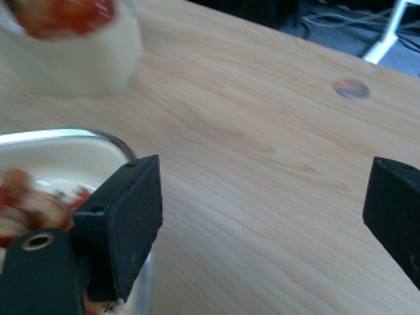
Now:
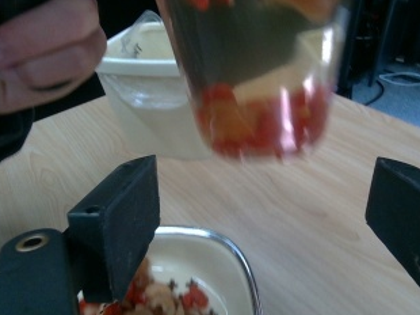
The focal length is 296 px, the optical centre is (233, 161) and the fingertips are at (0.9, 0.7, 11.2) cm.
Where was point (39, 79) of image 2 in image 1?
out of view
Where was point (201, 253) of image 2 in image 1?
[87, 158]
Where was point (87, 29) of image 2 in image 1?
out of view
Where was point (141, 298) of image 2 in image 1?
[12, 202]
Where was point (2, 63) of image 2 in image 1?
out of view
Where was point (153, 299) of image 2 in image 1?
[30, 204]
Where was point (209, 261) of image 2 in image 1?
[97, 165]
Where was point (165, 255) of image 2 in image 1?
[48, 168]
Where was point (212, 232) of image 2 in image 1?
[97, 134]
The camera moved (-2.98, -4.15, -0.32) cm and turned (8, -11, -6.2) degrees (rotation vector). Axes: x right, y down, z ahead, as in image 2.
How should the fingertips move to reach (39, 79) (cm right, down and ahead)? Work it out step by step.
In image 1: out of view, so can't triangulate
Estimated depth: about 14.5 cm
Right of the camera = (x - centre x) * depth / focal length = (39 - 233) * 14.5 / 296 = -9.5 cm
Down from the camera = (y - centre y) * depth / focal length = (79 - 161) * 14.5 / 296 = -4.0 cm
From the fingertips = (right, down, depth) - fingertips = (-9.5, -4.0, 14.5) - (0.9, 0.7, 11.2) = (-10.4, -4.7, 3.3) cm
Would closing now pinch that exact spot? no
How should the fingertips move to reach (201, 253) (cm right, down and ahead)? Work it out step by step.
In image 1: (87, 158)
Lens distortion: small
Corrected for the turn = (87, 158) rotated by (-8, 11, 6.2) degrees = (151, 186)
Disparity in y = 186 - 253 = -67 px
Pixels from centre = 186 - 161 = 25 px
Depth = (focal length * move down - pixels from centre * move ahead) / disparity = (296 * (-4.15) - 25 * (-0.32)) / (-67) = (-1228.4 - (-8)) / (-67) = -1220.4 / (-67) = 18.2 cm
Right of the camera = (x - centre x) * depth / focal length = (201 - 233) * 18.2 / 296 = -2.0 cm
Down from the camera = (y - centre y) * depth / focal length = (253 - 161) * 18.2 / 296 = 5.7 cm
From the fingertips = (right, down, depth) - fingertips = (-2.0, 5.7, 18.2) - (0.9, 0.7, 11.2) = (-2.9, 5.0, 7.0) cm
Would closing now pinch that exact spot? no
